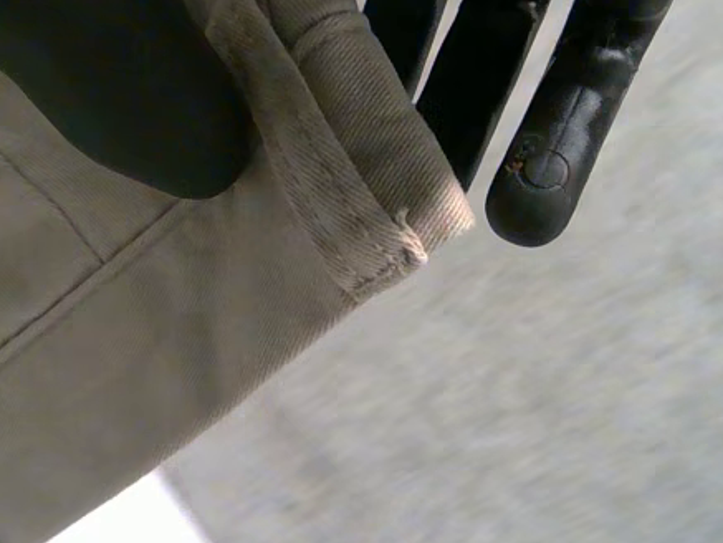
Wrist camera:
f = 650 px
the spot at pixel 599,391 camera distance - 0.698m
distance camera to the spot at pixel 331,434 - 0.735m
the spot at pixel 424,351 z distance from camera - 0.717m
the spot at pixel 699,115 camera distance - 0.672m
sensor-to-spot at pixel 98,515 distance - 0.625m
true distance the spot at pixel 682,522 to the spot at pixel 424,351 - 0.312m
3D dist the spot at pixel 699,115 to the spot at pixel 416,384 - 0.407m
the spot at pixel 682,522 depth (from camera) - 0.696m
